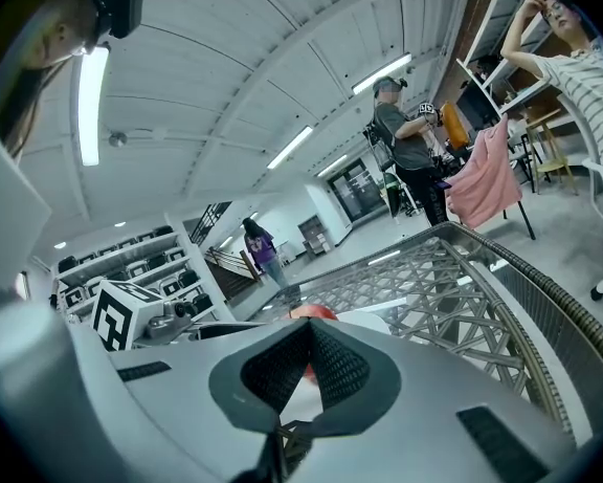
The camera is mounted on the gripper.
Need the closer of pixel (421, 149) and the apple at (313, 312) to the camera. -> The apple at (313, 312)
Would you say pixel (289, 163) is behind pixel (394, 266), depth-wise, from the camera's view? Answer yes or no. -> Yes
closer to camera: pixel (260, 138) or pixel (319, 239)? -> Pixel (260, 138)
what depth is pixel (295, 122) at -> Around 9.0 feet
